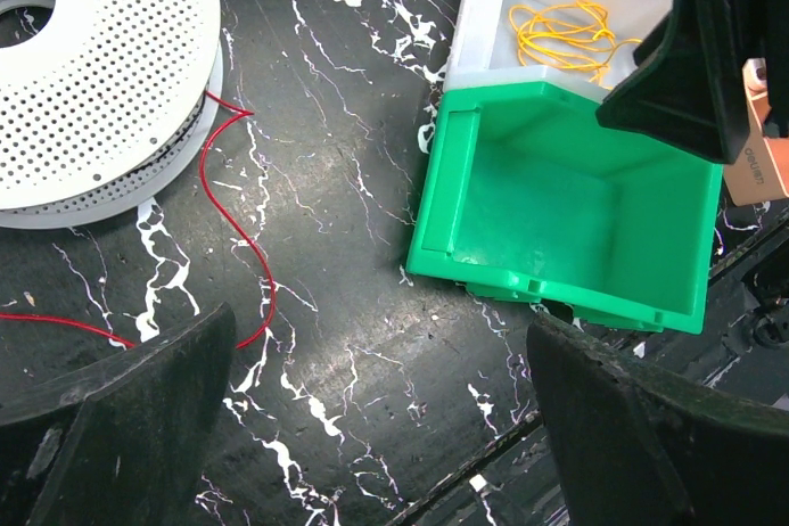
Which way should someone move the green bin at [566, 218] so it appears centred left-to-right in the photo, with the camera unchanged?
Left.
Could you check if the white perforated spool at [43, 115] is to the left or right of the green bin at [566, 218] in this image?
Left.
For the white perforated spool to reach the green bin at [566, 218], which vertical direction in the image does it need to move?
Down.
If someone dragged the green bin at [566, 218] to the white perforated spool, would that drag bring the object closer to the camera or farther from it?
Closer.
